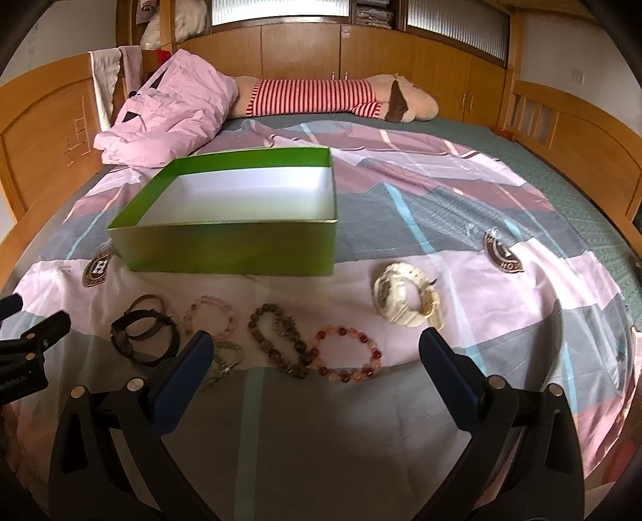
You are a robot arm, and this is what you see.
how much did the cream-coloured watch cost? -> Can't tell, the photo doesn't show what was paid for it.
How far away from the viewer does the pink garment at <168, 116> sit, in mm? No need to be exact. Reply in plain English. -> The estimated depth of the pink garment at <168, 116> from the camera is 523 mm.
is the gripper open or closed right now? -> Open, jaws spread apart
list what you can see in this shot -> A green box, several bracelets, a cream-coloured watch, a patterned bed cover, a pink bundle of fabric, a long plush toy in red stripes, wooden cabinets and black gripper parts.
